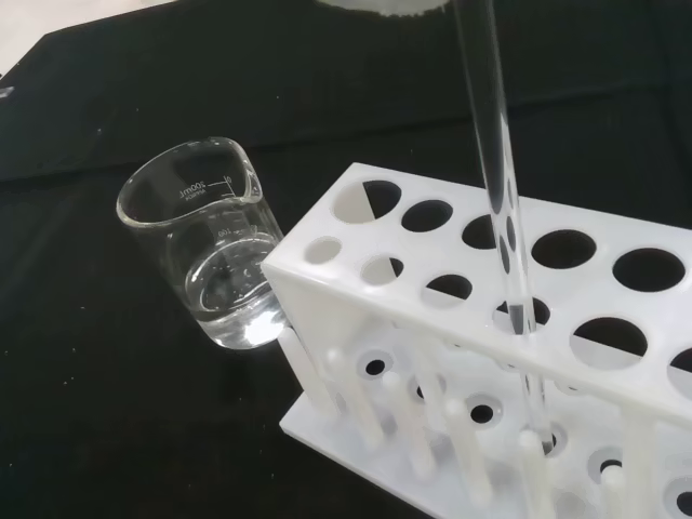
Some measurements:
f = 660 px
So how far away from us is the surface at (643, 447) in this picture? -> 202 millimeters
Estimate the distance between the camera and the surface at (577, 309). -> 214 millimeters
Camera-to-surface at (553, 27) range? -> 514 millimeters
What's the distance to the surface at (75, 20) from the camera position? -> 909 millimeters
